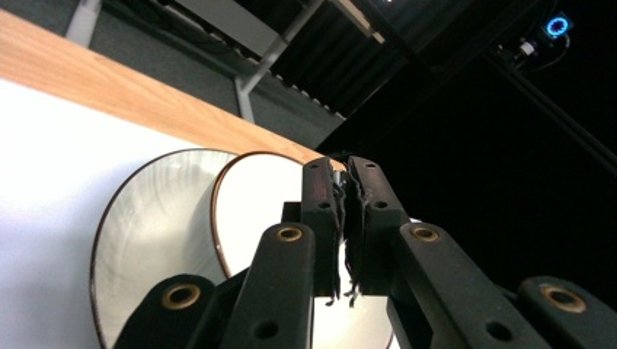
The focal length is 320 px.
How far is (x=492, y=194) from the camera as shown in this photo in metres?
1.111

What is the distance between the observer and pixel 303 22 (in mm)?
1525

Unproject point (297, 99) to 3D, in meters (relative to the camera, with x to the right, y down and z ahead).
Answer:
(-0.083, -0.564, 2.368)

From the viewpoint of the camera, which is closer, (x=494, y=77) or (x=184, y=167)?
(x=184, y=167)

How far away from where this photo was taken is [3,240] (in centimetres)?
13.0

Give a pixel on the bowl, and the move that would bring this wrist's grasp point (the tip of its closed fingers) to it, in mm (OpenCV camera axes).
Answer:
(262,211), offset (-34, 12, 58)

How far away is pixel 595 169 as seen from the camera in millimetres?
951

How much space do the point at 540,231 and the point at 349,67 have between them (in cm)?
173.8

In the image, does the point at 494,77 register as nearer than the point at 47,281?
No

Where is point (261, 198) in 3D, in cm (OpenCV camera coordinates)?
(-2.6, 1.3, 17.3)

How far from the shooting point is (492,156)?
113.0 cm

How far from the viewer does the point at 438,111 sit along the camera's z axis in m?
1.258

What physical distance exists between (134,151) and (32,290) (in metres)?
0.101

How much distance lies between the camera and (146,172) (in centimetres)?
16.5

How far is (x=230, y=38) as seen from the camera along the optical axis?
6.454ft

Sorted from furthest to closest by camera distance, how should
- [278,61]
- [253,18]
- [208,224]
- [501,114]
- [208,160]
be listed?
[278,61]
[253,18]
[501,114]
[208,160]
[208,224]

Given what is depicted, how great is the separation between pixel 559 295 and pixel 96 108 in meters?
0.280

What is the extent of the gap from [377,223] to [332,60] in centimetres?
237.4
